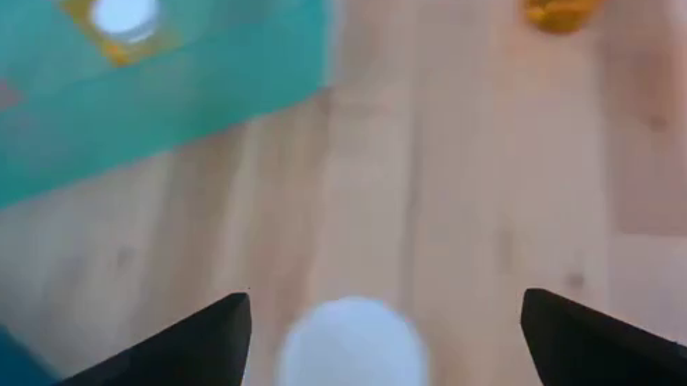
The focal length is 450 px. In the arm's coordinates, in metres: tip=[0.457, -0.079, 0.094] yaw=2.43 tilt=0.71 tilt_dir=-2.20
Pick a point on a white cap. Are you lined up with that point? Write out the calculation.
White cap: at (353, 374)
Going straight down, the gripper lands at: (383, 330)
Gap right in the image ≈ -0.010 m
Gap up in the image ≈ -0.013 m
Image right, in the arm's axes = (cos(yaw), sin(yaw)) = (cos(2.43), sin(2.43)) = (-0.757, 0.653)
Image up, in the arm's axes = (-sin(yaw), cos(yaw)) = (-0.653, -0.757)
Move = gap right · image right + gap up · image up = -0.010 · (-0.757, 0.653) + (-0.013) · (-0.653, -0.757) = (0.016, 0.003) m
Target = tip + move = (0.457, -0.079) + (0.016, 0.003) = (0.473, -0.076) m
Distance to move = √(0.016² + 0.003²) = 0.016 m
Lined up (within 0.02 m)? 0.016 < 0.02, so yes
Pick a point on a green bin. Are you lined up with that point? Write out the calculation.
Green bin: at (104, 118)
Going straight down, the gripper lands at: (383, 330)
Gap right in the image ≈ -0.120 m
Gap up in the image ≈ 0.097 m
Image right, in the arm's axes = (cos(yaw), sin(yaw)) = (cos(2.43), sin(2.43)) = (-0.757, 0.653)
Image up, in the arm's axes = (-sin(yaw), cos(yaw)) = (-0.653, -0.757)
Move = gap right · image right + gap up · image up = -0.120 · (-0.757, 0.653) + 0.097 · (-0.653, -0.757) = (0.027, -0.152) m
Target = tip + move = (0.457, -0.079) + (0.027, -0.152) = (0.484, -0.231) m
Distance to move = √(0.027² + (-0.152)²) = 0.154 m
Lined up (within 0.02 m)? 0.154 ≥ 0.02, so no
